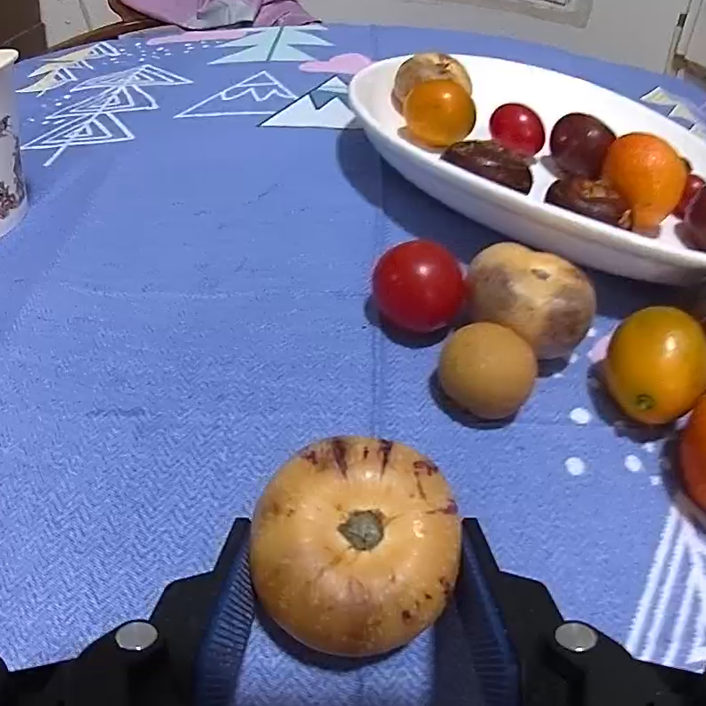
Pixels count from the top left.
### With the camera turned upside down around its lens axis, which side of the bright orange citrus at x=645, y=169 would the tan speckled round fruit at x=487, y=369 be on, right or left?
right

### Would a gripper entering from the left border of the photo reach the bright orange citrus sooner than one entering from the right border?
no

